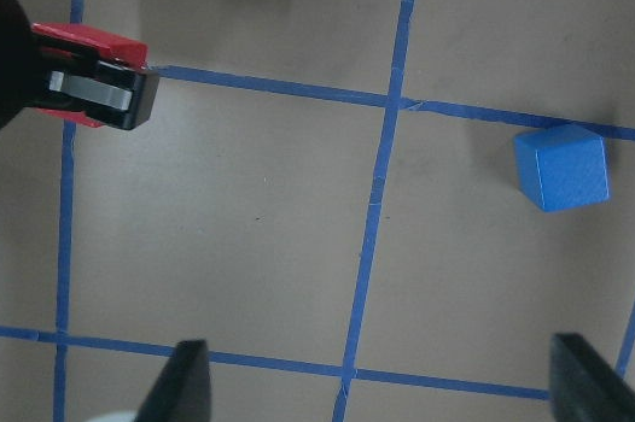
**Teleop check: in the wrist view, should I jog up or down to line up with the blue block at 561,159, and how far? Spell it out.**
one inch up

**Camera view: the blue block at 561,159 left or right of the gripper?**
right

**find the forward offset of the blue block at 561,159 from the fingertips along the gripper's pointing direction
Spell it out.**
ten inches

